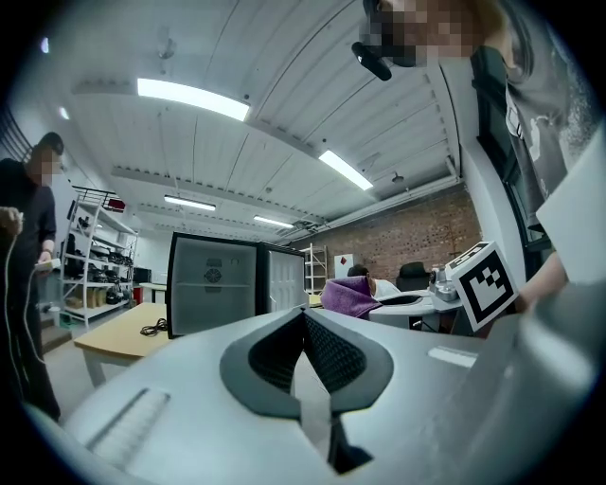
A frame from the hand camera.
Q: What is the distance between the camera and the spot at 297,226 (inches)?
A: about 180 inches
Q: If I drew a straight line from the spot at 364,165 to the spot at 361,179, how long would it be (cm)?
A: about 36 centimeters
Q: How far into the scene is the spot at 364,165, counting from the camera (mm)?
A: about 2193 millimeters
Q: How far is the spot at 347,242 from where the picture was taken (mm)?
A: about 3933 millimeters
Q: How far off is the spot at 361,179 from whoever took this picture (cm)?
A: about 209 centimeters
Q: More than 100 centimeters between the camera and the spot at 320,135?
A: yes
